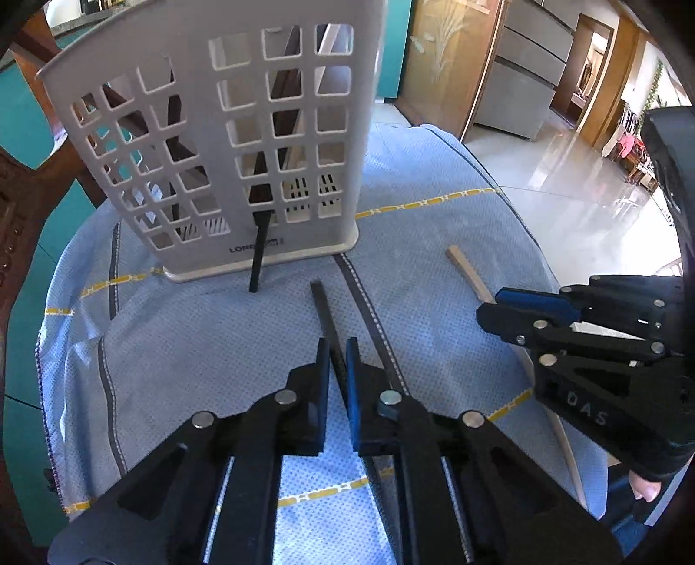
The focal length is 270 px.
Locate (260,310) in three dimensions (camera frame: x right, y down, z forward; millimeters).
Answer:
(-42, 16, 144)

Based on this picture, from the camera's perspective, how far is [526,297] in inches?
5.03

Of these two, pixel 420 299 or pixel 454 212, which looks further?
pixel 454 212

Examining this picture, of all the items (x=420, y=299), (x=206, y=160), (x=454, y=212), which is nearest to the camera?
(x=206, y=160)

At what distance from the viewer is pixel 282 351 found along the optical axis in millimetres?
133

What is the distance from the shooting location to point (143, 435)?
0.097m

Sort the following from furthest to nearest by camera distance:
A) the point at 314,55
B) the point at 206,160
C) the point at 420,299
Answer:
the point at 420,299, the point at 206,160, the point at 314,55

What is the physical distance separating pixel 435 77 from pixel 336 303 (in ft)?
3.895

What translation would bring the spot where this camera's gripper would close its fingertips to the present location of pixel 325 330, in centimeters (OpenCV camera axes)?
(-0.6, -0.9, 0.8)

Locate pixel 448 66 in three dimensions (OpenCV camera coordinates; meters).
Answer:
(0.435, -0.839, 0.732)

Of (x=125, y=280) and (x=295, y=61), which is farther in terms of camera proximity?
(x=125, y=280)

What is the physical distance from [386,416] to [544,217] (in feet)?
4.071

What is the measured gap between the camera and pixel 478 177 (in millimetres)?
215

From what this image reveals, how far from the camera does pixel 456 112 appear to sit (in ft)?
2.586

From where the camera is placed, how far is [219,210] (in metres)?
0.121

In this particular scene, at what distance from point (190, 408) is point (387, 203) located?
18.4cm

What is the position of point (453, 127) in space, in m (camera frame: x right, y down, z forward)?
(0.446, -0.586, 0.837)

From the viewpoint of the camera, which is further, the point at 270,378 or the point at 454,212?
the point at 454,212

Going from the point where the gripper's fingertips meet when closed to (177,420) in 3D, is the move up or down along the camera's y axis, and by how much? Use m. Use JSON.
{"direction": "down", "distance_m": 0.037}

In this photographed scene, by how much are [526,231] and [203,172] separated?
23.8 cm

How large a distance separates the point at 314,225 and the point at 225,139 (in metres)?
0.071

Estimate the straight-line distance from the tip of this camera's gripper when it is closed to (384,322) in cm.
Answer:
3.1

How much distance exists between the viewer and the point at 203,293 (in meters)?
0.146

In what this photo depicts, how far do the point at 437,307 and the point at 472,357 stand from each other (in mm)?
36

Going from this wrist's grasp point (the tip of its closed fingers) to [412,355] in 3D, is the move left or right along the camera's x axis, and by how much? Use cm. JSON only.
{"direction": "right", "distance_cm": 4.0}

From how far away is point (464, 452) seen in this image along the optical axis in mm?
58

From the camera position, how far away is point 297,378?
0.093m
